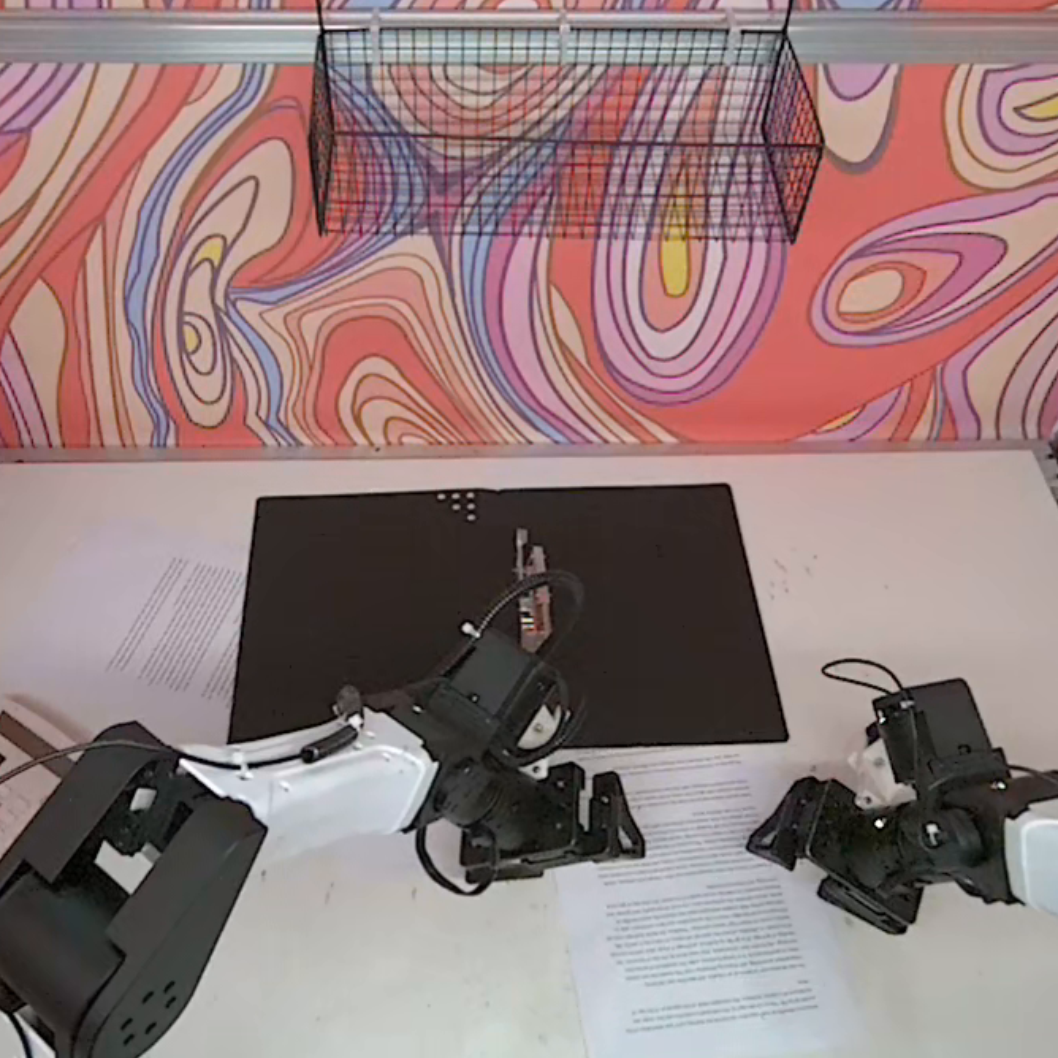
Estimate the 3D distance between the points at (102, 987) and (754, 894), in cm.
59.0
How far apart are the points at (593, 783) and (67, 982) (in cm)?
45.3
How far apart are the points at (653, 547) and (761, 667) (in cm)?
16.3
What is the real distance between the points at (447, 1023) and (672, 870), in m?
0.217
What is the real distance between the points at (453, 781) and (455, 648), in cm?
38.1
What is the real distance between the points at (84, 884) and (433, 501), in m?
0.724
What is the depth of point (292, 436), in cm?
126.0
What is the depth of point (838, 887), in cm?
83.1
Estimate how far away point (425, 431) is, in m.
1.264
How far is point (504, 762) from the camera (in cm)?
81.4
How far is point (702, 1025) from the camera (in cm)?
86.0
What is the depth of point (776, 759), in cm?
100.6
